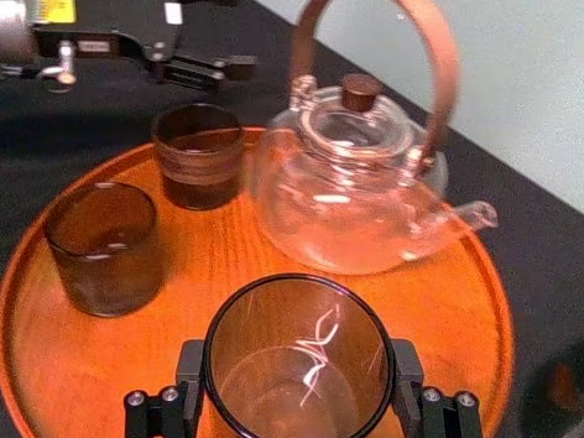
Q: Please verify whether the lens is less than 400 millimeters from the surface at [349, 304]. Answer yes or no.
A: Yes
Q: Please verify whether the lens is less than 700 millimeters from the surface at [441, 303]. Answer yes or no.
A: Yes
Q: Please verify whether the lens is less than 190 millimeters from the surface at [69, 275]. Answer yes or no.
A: No
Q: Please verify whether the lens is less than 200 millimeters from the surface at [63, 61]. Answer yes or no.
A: No
